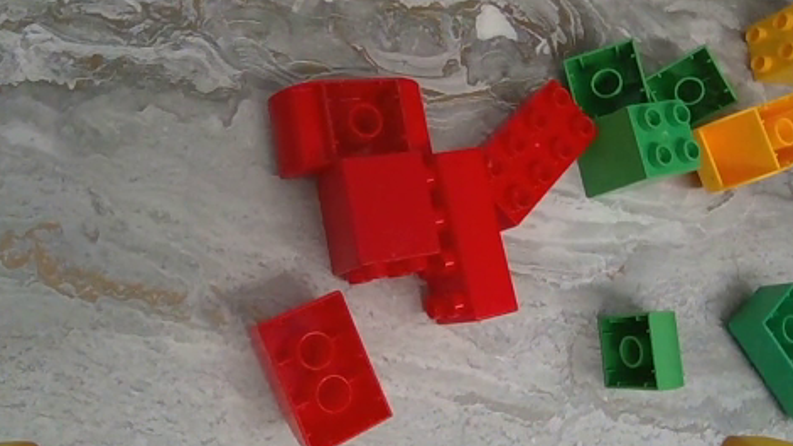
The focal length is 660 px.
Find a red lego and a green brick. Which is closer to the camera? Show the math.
Red lego: at (316, 364), depth ≈ 22.6 cm
Green brick: at (776, 328), depth ≈ 30.4 cm
Depths: 22.6 < 30.4
Closer: red lego
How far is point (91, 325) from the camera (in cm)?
22.3
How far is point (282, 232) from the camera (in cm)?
25.2
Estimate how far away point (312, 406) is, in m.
0.223
